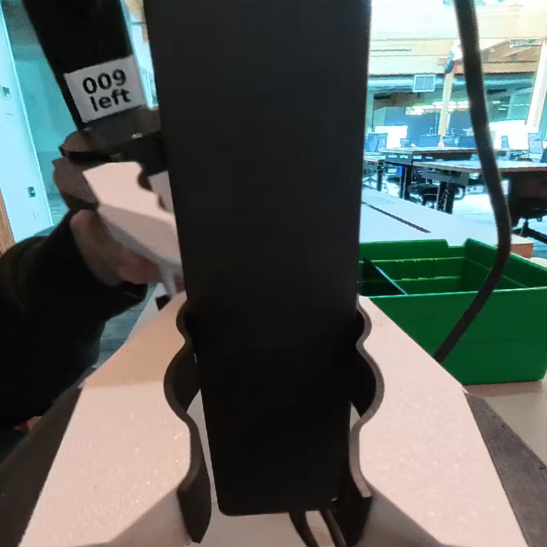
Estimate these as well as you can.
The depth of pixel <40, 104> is 5.330 m.
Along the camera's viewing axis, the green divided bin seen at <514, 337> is 0.385 m out.
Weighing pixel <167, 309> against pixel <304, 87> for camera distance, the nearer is pixel <304, 87>.
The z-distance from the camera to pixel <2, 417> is 0.341 m.
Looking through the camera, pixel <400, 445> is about 0.074 m away.
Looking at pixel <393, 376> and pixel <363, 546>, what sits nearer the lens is pixel <363, 546>.
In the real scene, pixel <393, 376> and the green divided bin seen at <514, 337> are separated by 0.354 m, point to point.
